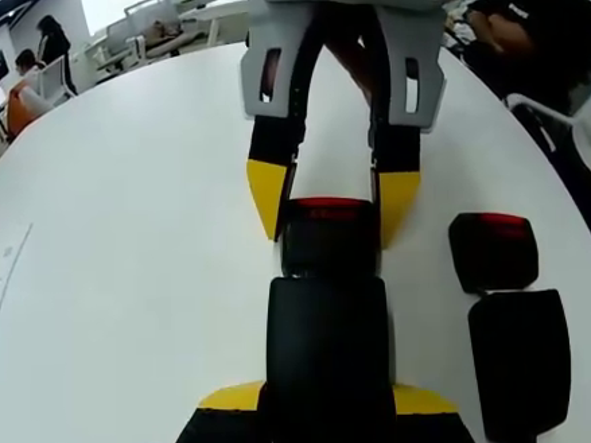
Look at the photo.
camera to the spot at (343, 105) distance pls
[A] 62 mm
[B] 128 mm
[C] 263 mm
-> C
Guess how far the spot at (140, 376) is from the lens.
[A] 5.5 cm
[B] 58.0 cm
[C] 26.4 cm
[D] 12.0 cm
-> D
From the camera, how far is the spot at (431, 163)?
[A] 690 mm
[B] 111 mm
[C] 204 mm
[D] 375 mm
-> C
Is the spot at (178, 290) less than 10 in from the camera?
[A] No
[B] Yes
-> B
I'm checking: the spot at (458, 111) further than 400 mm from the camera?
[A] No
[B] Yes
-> A
